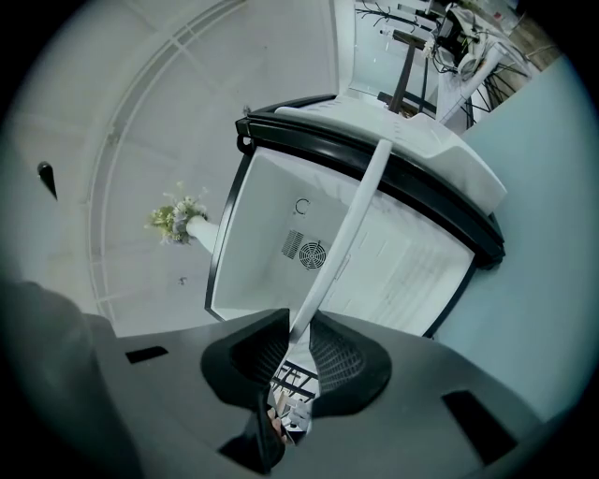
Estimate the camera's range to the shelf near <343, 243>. The shelf near <343, 243> sits about 9.0 centimetres away.
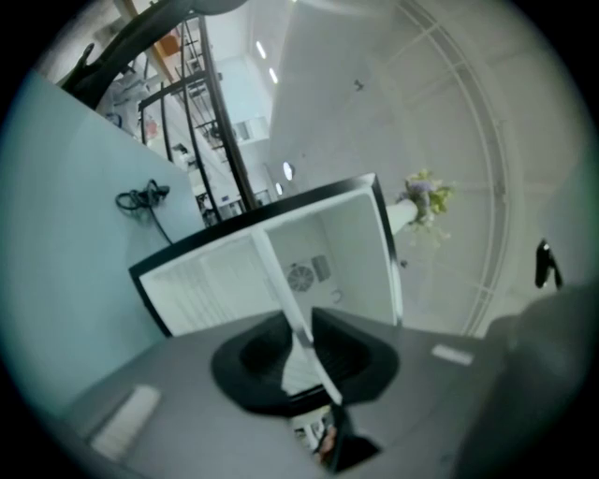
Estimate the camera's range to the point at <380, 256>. The point at <380, 256> sits about 25.2 centimetres away.
